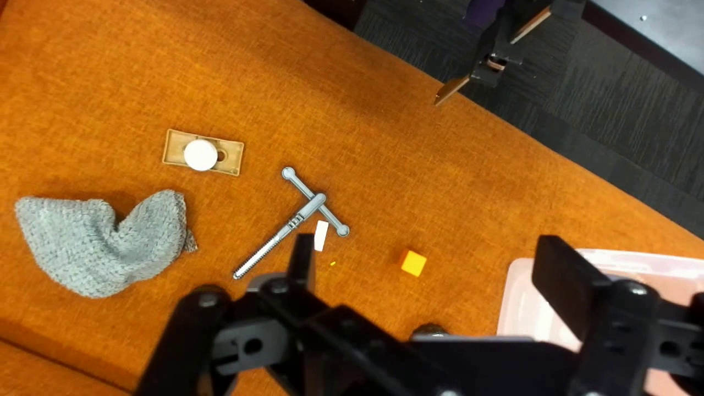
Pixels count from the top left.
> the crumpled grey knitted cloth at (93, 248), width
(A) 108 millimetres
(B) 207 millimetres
(A)
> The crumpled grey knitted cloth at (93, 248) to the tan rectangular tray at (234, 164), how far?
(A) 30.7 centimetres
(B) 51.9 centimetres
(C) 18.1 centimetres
(C)
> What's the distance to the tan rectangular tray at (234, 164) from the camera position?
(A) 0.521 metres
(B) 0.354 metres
(A)
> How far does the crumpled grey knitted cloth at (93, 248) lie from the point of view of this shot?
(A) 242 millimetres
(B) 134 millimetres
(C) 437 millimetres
(C)
